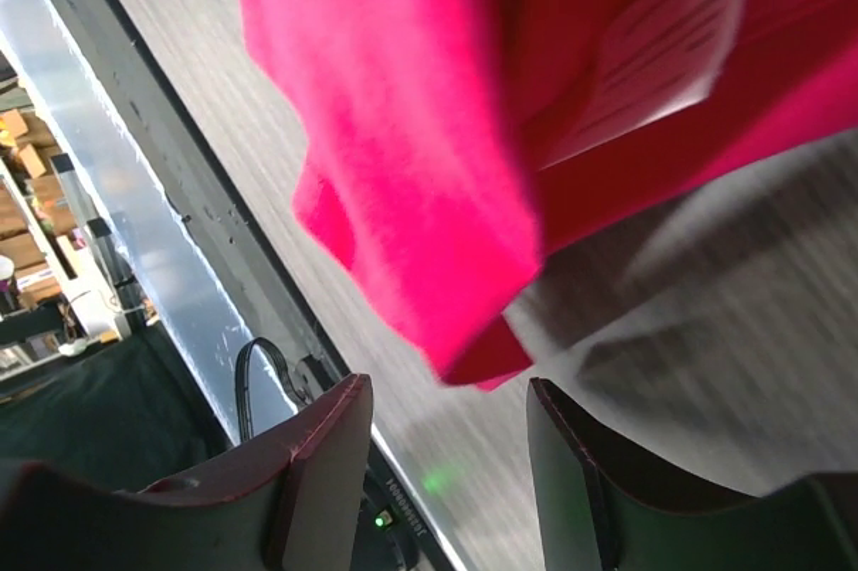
Question: Should a rope on the white label at (663,53) be pulled leftwards to centre it in the frame?
Answer: Yes.

Question: Suppose the image is cut down the middle and the two halves trade places. Would the white label at (663,53) then sit in the left-hand half?
Answer: Yes.

